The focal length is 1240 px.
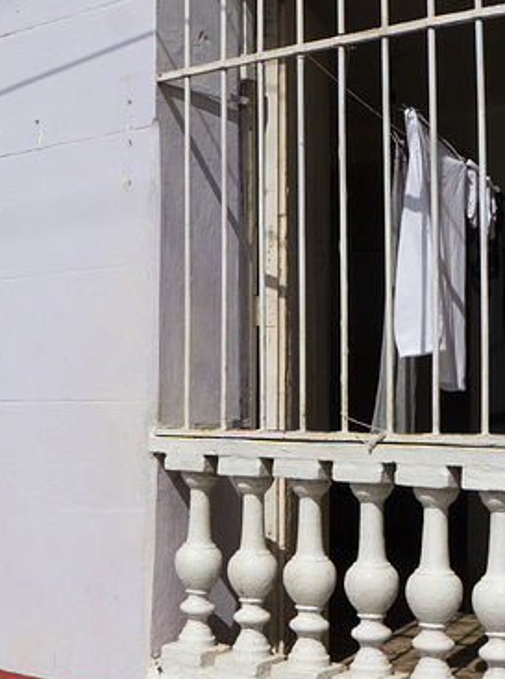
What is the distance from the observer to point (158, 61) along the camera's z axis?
3.88 m

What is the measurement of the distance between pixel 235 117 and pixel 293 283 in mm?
615

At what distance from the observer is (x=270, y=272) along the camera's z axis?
4.21m

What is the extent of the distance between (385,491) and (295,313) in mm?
1055

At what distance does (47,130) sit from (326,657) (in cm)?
195

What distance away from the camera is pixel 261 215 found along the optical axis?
13.4 feet

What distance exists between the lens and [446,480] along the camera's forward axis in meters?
3.19

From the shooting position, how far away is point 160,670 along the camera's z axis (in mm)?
3780

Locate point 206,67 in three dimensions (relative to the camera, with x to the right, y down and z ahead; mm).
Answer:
(-142, -840, 3778)

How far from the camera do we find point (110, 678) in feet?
12.8

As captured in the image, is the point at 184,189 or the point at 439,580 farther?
the point at 184,189

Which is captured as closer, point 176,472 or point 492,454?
point 492,454

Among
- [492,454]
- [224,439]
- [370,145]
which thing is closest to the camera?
[492,454]

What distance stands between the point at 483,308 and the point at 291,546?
1.45 meters

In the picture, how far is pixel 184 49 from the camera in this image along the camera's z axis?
397 cm

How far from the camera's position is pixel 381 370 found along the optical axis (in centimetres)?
369

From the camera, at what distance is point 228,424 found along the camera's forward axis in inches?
158

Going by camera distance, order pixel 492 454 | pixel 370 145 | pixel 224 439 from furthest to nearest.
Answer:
pixel 370 145, pixel 224 439, pixel 492 454

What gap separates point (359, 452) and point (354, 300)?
564 centimetres

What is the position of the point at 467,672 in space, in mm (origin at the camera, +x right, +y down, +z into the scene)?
(734, 1139, 4384)

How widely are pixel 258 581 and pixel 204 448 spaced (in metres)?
0.41

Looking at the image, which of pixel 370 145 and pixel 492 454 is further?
pixel 370 145

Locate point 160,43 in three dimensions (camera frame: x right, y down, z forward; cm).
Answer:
(-29, -94, 389)
